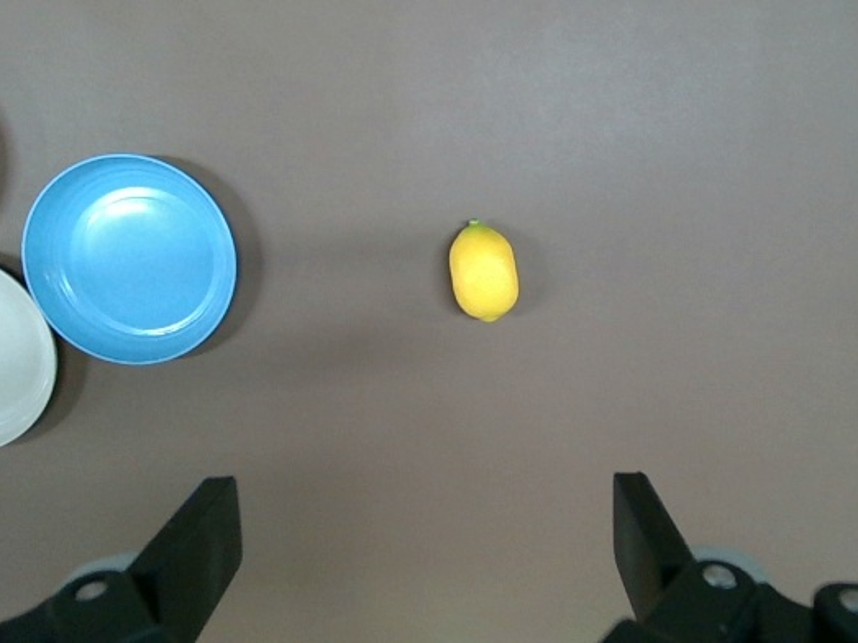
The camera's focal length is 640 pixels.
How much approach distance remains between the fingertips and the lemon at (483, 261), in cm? 39.2 cm.
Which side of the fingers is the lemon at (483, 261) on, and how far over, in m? 0.026 m right.
